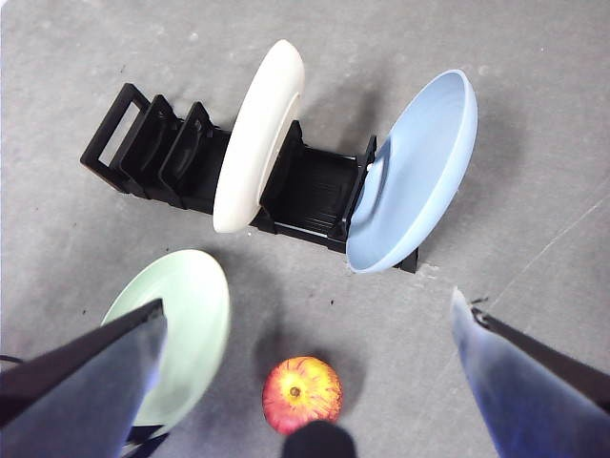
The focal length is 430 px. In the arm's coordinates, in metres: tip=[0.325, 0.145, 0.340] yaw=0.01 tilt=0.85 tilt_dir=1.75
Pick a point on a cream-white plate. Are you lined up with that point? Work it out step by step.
Cream-white plate: pixel (259, 134)
Going straight down, the gripper lands at: (368, 401)
Gap right in the image ≈ -0.064 m
Gap up in the image ≈ 0.174 m
Image right, in the arm's axes = (cos(yaw), sin(yaw)) = (cos(0.01), sin(0.01)) = (1.000, 0.010)
Image up, in the arm's axes = (-sin(yaw), cos(yaw)) = (-0.010, 1.000)
Move = gap right × image right + gap up × image up = -0.064 × (1.000, 0.010) + 0.174 × (-0.010, 1.000) = (-0.066, 0.173) m
Target = tip + move = (0.325, 0.145) + (-0.066, 0.173) = (0.259, 0.318) m
Distance to move = √((-0.066)² + 0.173²) = 0.185 m
Lined up (within 0.02 m)? 0.185 ≥ 0.02, so no
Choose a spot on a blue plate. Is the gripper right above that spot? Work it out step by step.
Blue plate: pixel (415, 172)
Going straight down, the gripper lands at: (368, 401)
Gap right in the image ≈ 0.058 m
Gap up in the image ≈ 0.195 m
Image right, in the arm's axes = (cos(yaw), sin(yaw)) = (cos(0.01), sin(0.01)) = (1.000, 0.010)
Image up, in the arm's axes = (-sin(yaw), cos(yaw)) = (-0.010, 1.000)
Move = gap right × image right + gap up × image up = 0.058 × (1.000, 0.010) + 0.195 × (-0.010, 1.000) = (0.056, 0.196) m
Target = tip + move = (0.325, 0.145) + (0.056, 0.196) = (0.381, 0.341) m
Distance to move = √(0.056² + 0.196²) = 0.204 m
Lined up (within 0.02 m)? 0.204 ≥ 0.02, so no
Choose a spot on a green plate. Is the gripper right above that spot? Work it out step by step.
Green plate: pixel (176, 329)
Going straight down, the gripper lands at: (368, 401)
Gap right in the image ≈ -0.209 m
Gap up in the image ≈ 0.075 m
Image right, in the arm's axes = (cos(yaw), sin(yaw)) = (cos(0.01), sin(0.01)) = (1.000, 0.010)
Image up, in the arm's axes = (-sin(yaw), cos(yaw)) = (-0.010, 1.000)
Move = gap right × image right + gap up × image up = -0.209 × (1.000, 0.010) + 0.075 × (-0.010, 1.000) = (-0.210, 0.073) m
Target = tip + move = (0.325, 0.145) + (-0.210, 0.073) = (0.115, 0.218) m
Distance to move = √((-0.210)² + 0.073²) = 0.222 m
Lined up (within 0.02 m)? 0.222 ≥ 0.02, so no
